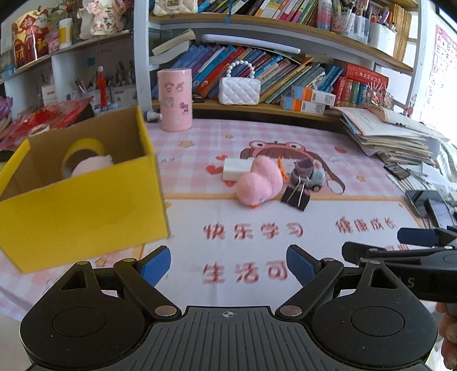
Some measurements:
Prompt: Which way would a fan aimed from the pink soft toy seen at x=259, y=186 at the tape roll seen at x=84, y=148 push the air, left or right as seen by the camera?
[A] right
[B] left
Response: [B]

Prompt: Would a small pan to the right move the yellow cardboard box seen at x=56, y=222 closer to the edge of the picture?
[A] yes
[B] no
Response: [A]

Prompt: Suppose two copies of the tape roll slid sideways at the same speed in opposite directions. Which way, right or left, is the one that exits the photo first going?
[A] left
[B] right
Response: [A]

